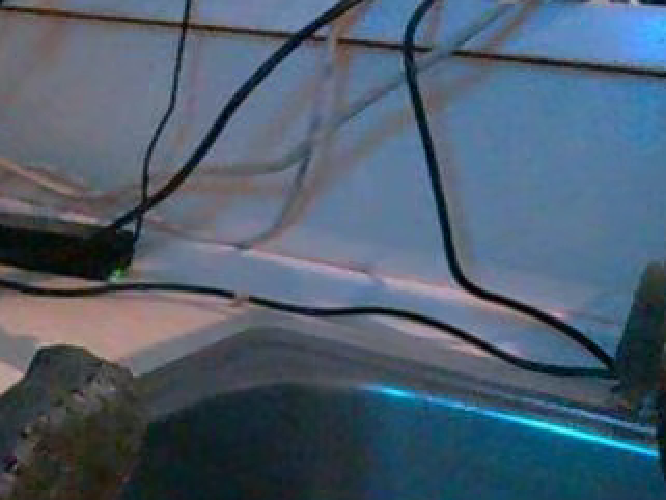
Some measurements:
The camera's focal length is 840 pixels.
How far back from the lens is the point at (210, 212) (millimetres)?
Around 650 mm.
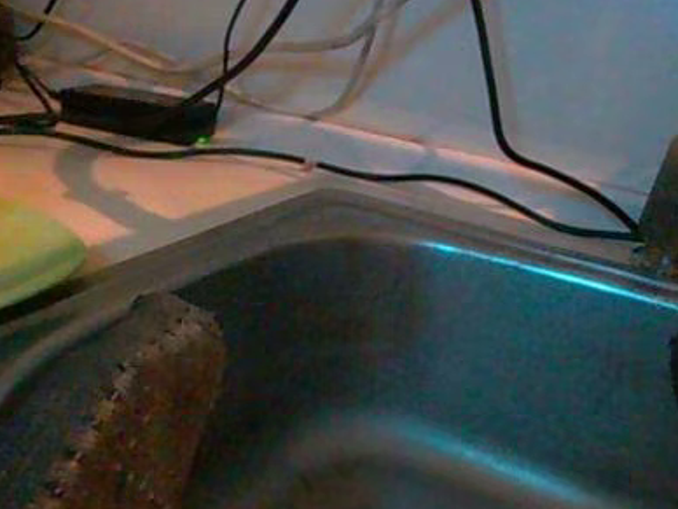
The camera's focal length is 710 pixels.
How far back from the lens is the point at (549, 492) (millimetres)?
Around 473 mm.
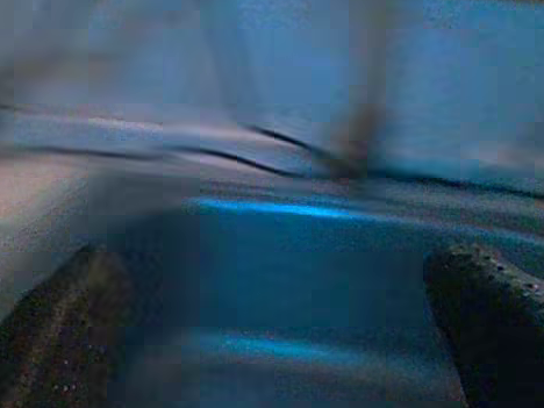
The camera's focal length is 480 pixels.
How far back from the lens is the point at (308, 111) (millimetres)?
Around 490 mm.
